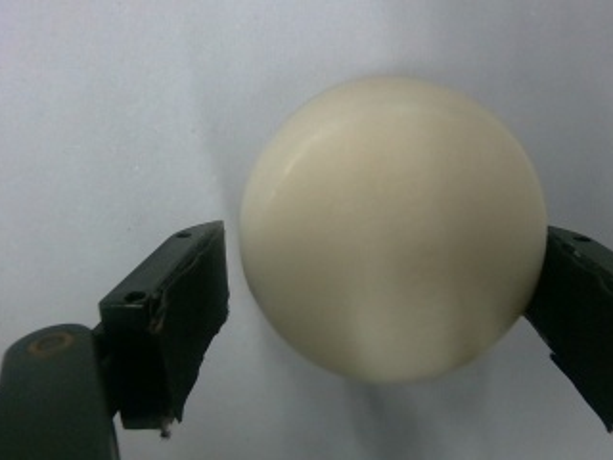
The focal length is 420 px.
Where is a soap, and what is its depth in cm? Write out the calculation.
Position in the image: (393, 217)
Edges: (284, 338), (499, 122)
Size in pixels = √((499 − 284)² + (338 − 122)²) = 305 px
Real size ≈ 6.2 cm
Depth = focal length × real size / size in pixels = 420 × 6.2 / 305 = 8.5 cm
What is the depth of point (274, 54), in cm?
10.7
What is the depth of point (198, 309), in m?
0.077
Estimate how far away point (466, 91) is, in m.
0.110
